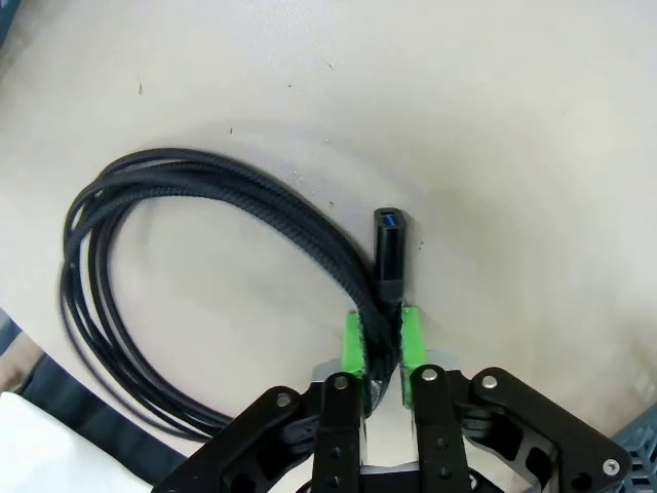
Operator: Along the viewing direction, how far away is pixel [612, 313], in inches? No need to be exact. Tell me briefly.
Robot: The distance from the camera to pixel [612, 313] is 6in.
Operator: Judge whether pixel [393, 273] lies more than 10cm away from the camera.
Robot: yes
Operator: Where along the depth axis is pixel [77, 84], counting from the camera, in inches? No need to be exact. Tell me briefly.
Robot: From where the picture was taken, pixel [77, 84] is about 5in away.
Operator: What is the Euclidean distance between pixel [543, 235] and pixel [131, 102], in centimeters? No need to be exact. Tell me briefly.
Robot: Pixel [543, 235] and pixel [131, 102] sit about 17cm from each other.
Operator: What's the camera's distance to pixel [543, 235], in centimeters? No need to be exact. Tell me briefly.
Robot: The camera sees pixel [543, 235] at a depth of 13cm.
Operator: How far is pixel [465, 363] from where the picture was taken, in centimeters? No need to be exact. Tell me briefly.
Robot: Pixel [465, 363] has a depth from the camera of 16cm.
